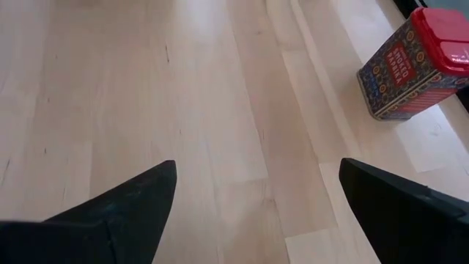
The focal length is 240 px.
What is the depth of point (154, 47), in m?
0.24
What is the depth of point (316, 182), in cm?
20.4
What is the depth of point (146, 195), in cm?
7.8
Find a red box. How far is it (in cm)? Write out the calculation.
Position in the image: (412, 64)
Opposite edges: (398, 29), (438, 102)
Size in the image = sqrt((438 - 398)**2 + (102 - 29)**2) = 83 px
Physical size ~ 7.3 cm
Depth = focal length * physical size / size in the image = 240 * 7.3 / 83 = 21.1 cm
